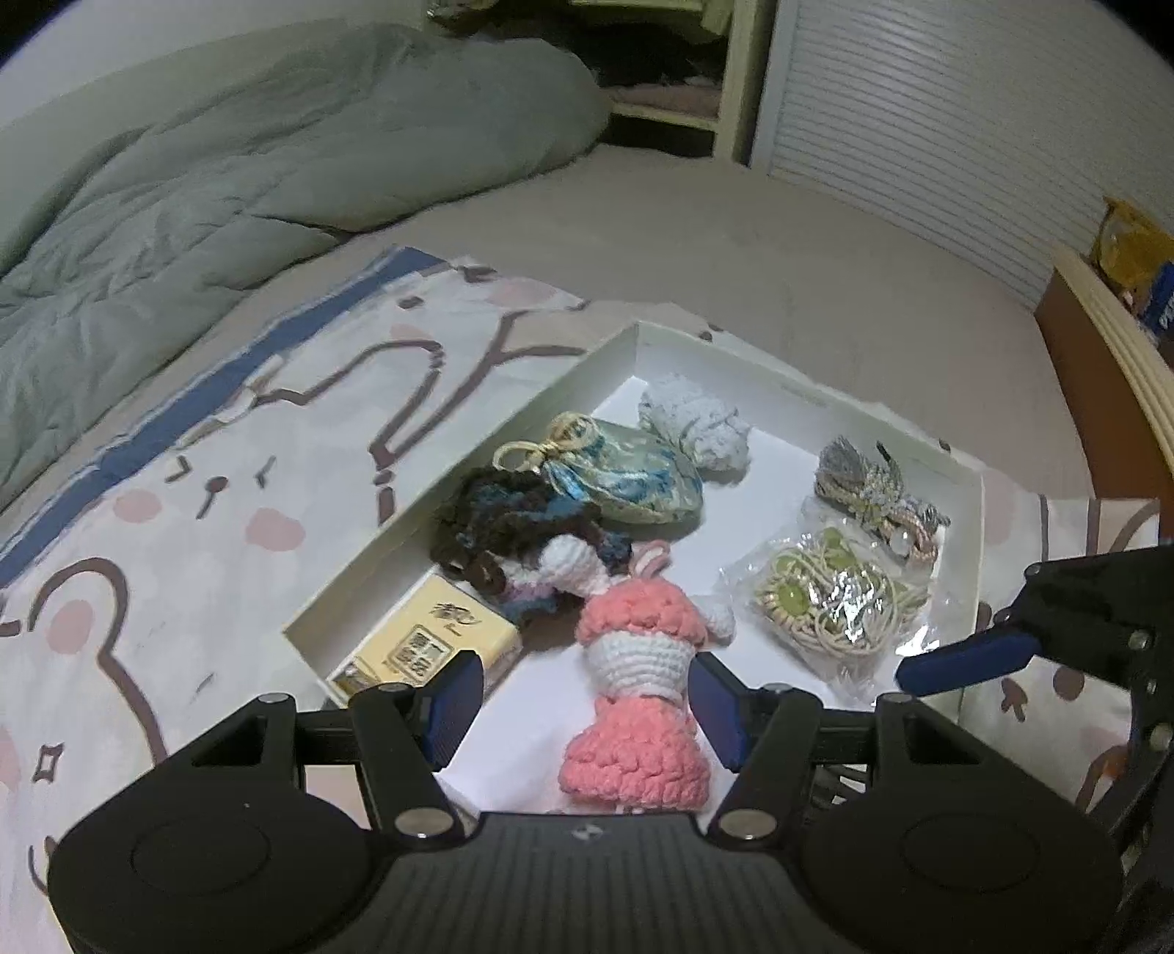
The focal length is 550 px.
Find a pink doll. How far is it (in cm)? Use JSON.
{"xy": [636, 686], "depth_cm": 21.3}
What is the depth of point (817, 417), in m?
0.345
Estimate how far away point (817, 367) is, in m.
0.471
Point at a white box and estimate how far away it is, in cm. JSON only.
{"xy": [456, 478], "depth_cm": 28.0}
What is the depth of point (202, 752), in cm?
6.8
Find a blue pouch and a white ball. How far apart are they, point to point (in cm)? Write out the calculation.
Blue pouch: at (630, 478), depth ≈ 27.9 cm
White ball: at (694, 425), depth ≈ 32.0 cm
Difference in the image plane ≈ 5.6 cm
Depth difference = 32.0 − 27.9 = 4.1 cm
Distance = √(difference in the image plane² + depth difference²) = √(5.6² + 4.1²) = 6.9 cm
